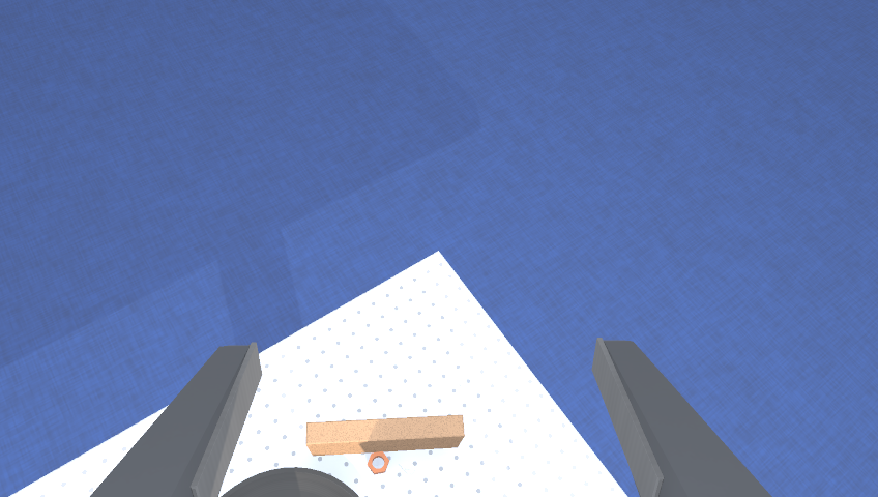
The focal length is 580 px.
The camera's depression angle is 61 deg.
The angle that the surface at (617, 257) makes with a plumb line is 90 deg.
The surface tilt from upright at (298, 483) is 63 deg.
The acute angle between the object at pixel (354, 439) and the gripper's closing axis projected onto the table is 3 deg.
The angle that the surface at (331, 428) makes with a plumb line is 89 deg.
